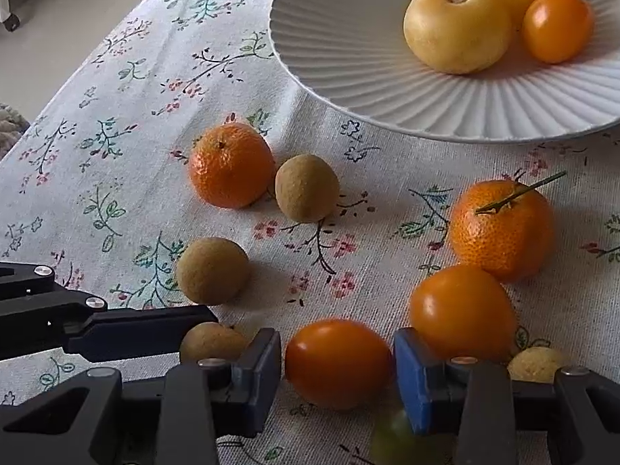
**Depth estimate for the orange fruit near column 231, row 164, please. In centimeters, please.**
~20.3 cm

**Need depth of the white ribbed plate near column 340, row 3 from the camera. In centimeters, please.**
~24.7 cm

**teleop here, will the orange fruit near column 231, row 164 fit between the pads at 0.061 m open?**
yes

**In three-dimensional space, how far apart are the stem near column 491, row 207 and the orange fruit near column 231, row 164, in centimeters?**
~10.5 cm

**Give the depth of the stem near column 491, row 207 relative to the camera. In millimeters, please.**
~157 mm

